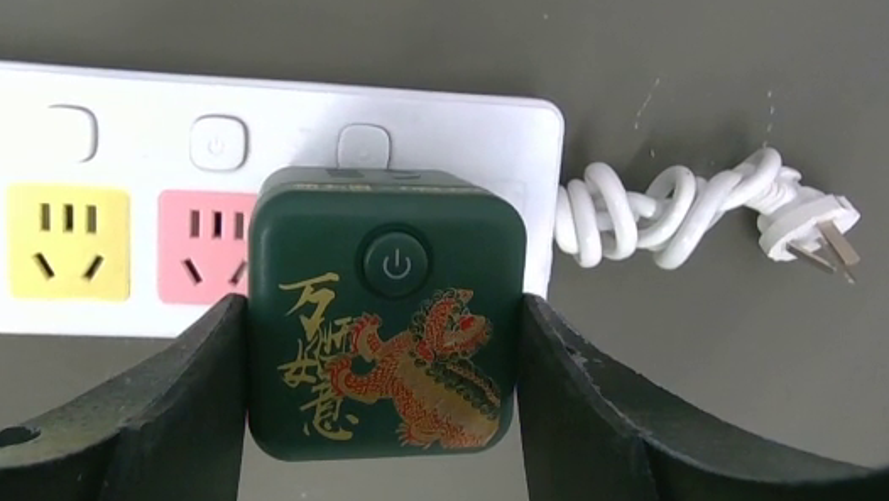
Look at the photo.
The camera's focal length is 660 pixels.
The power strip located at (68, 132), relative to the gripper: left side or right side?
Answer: left
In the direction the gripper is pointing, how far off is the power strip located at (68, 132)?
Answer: approx. 5.6 centimetres
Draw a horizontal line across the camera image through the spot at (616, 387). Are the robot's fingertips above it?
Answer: yes
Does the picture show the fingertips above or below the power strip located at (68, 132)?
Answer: below
